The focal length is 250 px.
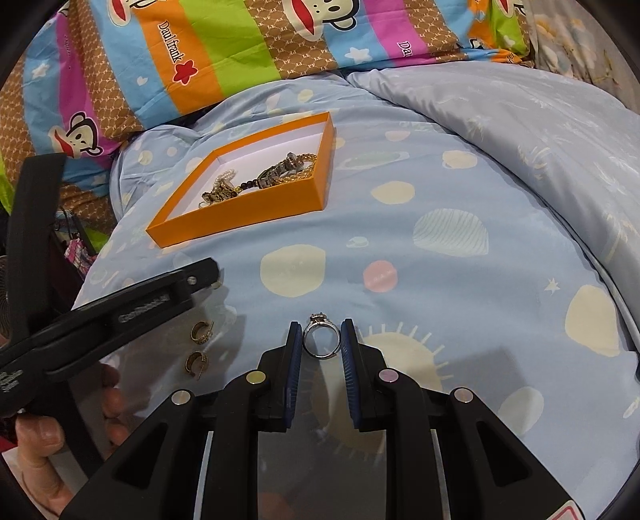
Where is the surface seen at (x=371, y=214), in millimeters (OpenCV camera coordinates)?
(35, -39, 171)

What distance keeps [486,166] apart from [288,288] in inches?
8.01

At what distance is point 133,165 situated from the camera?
1.659ft

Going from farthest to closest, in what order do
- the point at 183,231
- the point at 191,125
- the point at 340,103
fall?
the point at 191,125
the point at 340,103
the point at 183,231

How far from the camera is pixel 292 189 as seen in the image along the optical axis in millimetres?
183

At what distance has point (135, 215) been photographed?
1.283 feet

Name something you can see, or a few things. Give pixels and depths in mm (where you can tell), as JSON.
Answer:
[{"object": "tray", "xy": [239, 216], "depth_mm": 207}, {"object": "silver ring", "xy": [321, 340]}]

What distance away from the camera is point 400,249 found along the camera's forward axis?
0.144 metres

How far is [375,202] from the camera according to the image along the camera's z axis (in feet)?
0.589

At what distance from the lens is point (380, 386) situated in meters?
0.073

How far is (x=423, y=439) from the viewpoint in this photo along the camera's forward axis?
4.9 cm

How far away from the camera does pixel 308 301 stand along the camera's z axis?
14.3 cm

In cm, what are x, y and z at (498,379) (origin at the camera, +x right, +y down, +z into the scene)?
(7.8, 4.9, 8.1)

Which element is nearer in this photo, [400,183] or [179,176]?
[400,183]

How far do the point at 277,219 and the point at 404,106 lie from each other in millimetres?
284

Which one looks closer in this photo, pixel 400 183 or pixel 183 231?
pixel 400 183

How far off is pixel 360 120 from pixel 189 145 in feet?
1.583

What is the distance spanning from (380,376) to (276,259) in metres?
0.116
